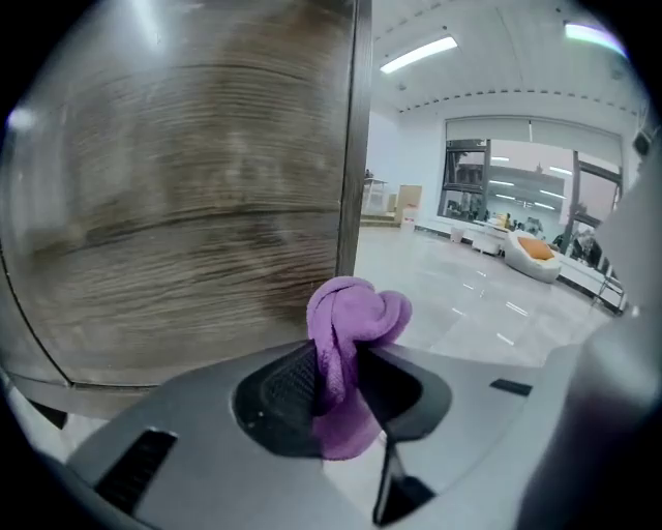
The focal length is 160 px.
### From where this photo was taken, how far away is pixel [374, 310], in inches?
approx. 3.5 inches

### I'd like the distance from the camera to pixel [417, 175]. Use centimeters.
approx. 300.4 centimeters

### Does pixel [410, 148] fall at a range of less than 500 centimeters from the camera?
yes

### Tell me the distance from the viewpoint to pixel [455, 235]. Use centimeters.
approx. 238.9 centimeters

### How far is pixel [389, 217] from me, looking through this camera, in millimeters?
approx. 3479 millimeters

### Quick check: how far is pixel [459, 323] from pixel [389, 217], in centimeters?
approx. 332.8 centimeters

